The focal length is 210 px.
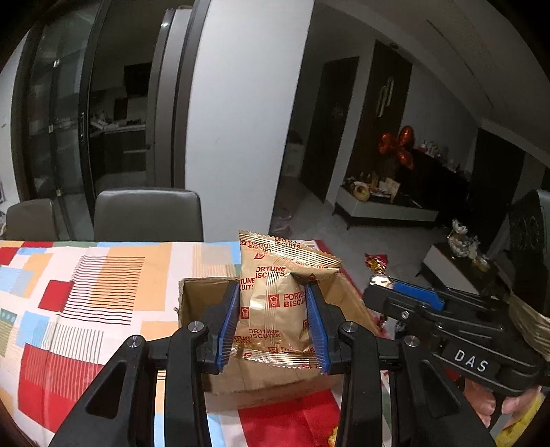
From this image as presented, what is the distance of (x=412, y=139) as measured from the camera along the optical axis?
2.09 m

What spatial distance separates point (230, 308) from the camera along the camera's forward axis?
9.3 cm

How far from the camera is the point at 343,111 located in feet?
7.43

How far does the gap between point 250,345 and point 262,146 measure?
123.7 cm

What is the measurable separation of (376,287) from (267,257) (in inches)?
3.27

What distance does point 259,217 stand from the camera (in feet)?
4.86

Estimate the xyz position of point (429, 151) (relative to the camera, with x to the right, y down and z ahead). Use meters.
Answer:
(2.305, -1.208, 2.305)

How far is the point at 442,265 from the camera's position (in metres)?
1.43

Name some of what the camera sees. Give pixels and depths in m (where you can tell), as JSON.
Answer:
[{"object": "open cardboard box", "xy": [195, 295], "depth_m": 0.258}, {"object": "wrapped sweet", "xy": [376, 261]}, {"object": "table", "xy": [69, 292]}]

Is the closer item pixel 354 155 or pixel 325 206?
pixel 354 155

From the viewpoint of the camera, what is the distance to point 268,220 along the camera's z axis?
4.975 ft

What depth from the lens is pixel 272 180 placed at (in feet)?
4.42

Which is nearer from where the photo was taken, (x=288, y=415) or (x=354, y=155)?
(x=288, y=415)

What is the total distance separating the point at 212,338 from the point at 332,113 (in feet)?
10.11

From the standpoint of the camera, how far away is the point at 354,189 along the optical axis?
2150 mm

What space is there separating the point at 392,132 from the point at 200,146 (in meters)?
2.28

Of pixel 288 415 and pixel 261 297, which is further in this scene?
pixel 288 415

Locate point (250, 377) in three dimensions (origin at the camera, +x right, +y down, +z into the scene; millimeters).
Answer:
(-34, 218, 268)
